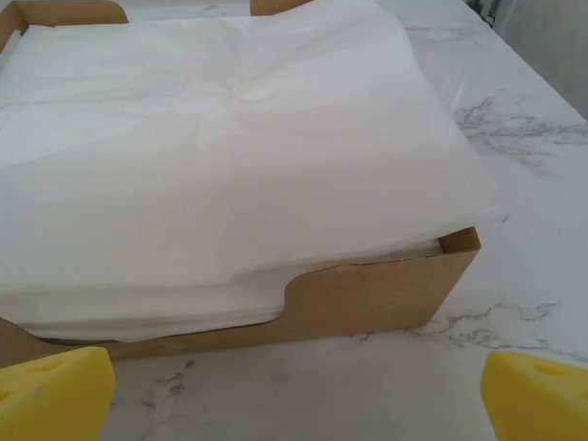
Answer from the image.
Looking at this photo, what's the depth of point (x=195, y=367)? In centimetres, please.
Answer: 14.9 centimetres
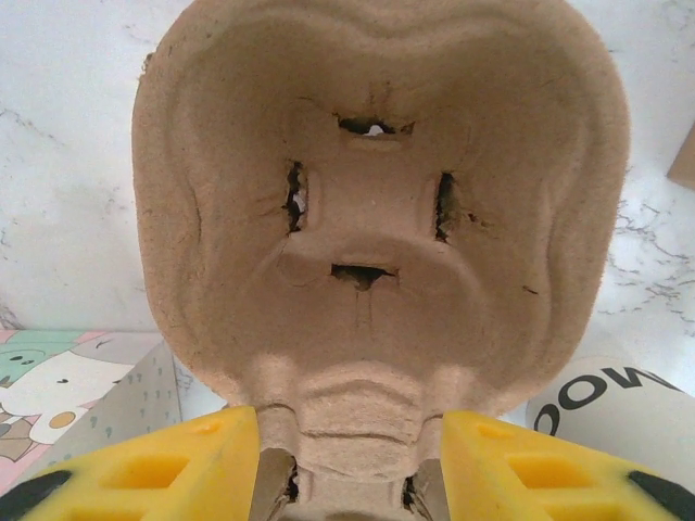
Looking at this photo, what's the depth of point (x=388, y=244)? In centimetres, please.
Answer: 13.7 centimetres
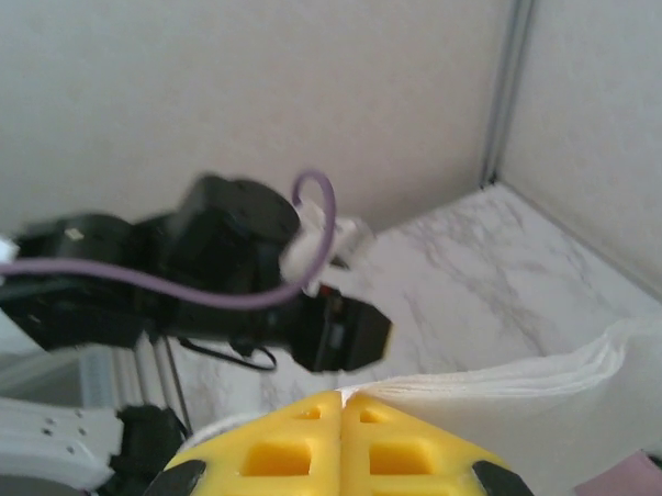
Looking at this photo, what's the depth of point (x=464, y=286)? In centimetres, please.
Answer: 71.8 centimetres
